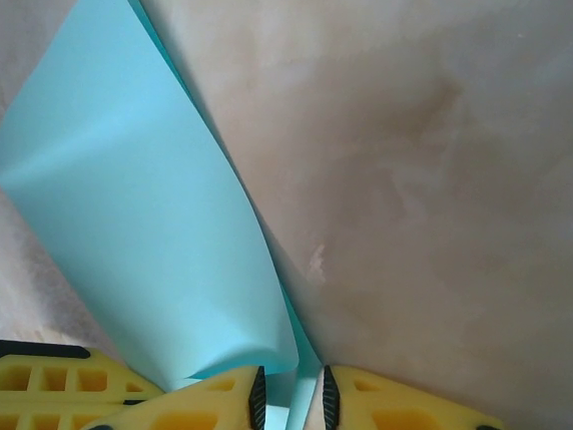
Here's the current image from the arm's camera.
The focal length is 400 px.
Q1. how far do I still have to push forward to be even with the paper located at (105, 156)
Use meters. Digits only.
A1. 0.047

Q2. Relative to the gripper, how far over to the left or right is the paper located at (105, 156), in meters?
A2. left: 0.057

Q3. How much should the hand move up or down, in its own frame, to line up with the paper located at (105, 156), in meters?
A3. up: 0.043

